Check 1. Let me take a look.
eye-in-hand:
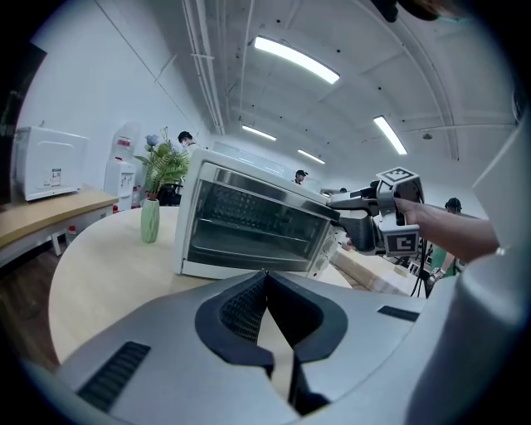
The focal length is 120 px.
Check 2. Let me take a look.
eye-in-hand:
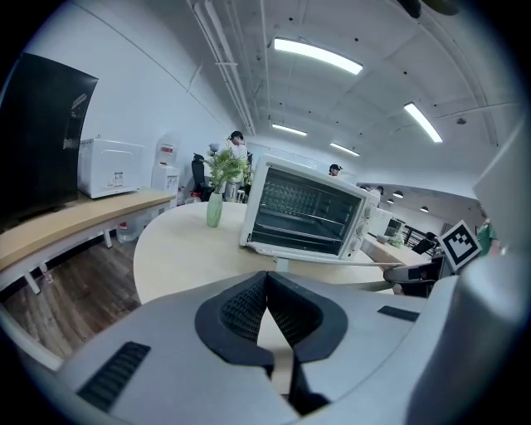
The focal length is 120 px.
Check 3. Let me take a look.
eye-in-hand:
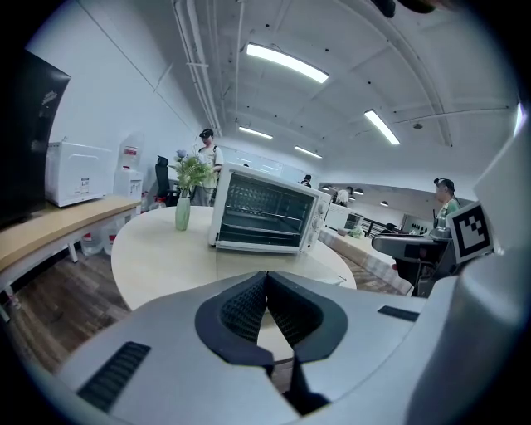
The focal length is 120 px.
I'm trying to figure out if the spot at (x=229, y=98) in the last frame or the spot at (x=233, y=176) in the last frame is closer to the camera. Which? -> Between the spot at (x=229, y=98) in the last frame and the spot at (x=233, y=176) in the last frame, the one more in the foreground is the spot at (x=233, y=176) in the last frame.
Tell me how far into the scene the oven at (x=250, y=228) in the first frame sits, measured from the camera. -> The oven at (x=250, y=228) in the first frame lies at roughly 27 cm from the camera.
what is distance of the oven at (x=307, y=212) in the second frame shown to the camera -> Measured from the camera, the oven at (x=307, y=212) in the second frame shown is 60 cm away.
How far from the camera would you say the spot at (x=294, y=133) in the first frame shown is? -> Seen from the camera, the spot at (x=294, y=133) in the first frame shown lies at a depth of 483 cm.
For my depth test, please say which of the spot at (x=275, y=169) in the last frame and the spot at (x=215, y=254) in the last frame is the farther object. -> Of the two, the spot at (x=275, y=169) in the last frame and the spot at (x=215, y=254) in the last frame, the farther is the spot at (x=275, y=169) in the last frame.
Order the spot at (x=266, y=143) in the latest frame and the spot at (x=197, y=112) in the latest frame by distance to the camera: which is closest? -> Comparing the spot at (x=266, y=143) in the latest frame with the spot at (x=197, y=112) in the latest frame, the nearer to the camera is the spot at (x=197, y=112) in the latest frame.
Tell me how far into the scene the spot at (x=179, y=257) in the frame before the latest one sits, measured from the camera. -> The spot at (x=179, y=257) in the frame before the latest one is at a depth of 27 cm.
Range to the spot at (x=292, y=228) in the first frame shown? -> The estimated depth of the spot at (x=292, y=228) in the first frame shown from the camera is 31 cm.
